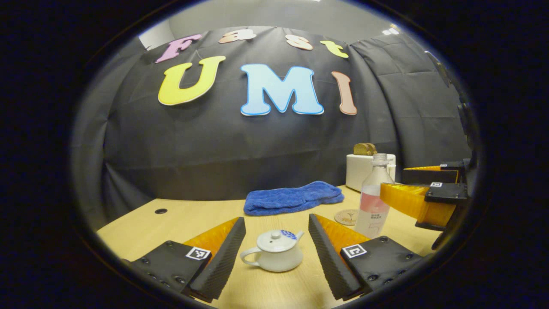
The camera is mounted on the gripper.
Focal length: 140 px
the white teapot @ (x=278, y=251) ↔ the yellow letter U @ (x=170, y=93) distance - 0.758 meters.
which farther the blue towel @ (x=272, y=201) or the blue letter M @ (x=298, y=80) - The blue letter M.
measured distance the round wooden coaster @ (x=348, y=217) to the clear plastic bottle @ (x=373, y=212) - 0.176 meters.
